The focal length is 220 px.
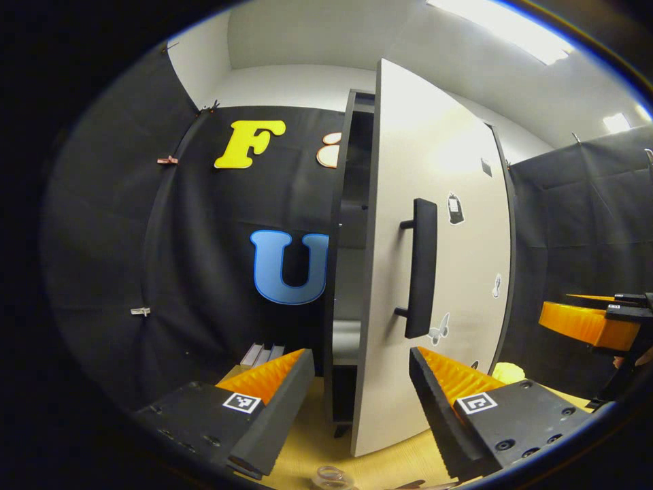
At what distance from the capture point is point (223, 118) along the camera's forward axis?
0.870 metres

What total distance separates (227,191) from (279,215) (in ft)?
0.867

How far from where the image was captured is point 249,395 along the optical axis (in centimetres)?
7.9

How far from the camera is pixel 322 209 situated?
85.1 cm

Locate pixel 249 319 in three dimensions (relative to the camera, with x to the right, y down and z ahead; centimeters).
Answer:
(-30.8, 32.1, 76.4)

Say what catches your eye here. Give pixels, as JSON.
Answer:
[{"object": "tall pale cabinet door", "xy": [397, 286]}]

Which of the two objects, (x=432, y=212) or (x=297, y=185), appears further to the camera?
(x=297, y=185)

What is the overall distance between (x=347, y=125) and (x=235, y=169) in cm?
65.5

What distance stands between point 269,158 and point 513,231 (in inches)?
36.35

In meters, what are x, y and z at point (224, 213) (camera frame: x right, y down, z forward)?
(-0.416, -0.143, 0.808)

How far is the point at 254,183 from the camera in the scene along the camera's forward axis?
838 mm

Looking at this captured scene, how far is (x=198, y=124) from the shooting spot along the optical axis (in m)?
0.847

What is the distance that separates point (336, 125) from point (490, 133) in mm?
755

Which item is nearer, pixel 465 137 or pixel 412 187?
pixel 412 187

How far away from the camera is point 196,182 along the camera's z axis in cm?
80.8

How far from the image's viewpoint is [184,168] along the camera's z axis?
0.807m

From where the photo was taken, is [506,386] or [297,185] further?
[297,185]

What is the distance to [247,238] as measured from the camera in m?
0.804
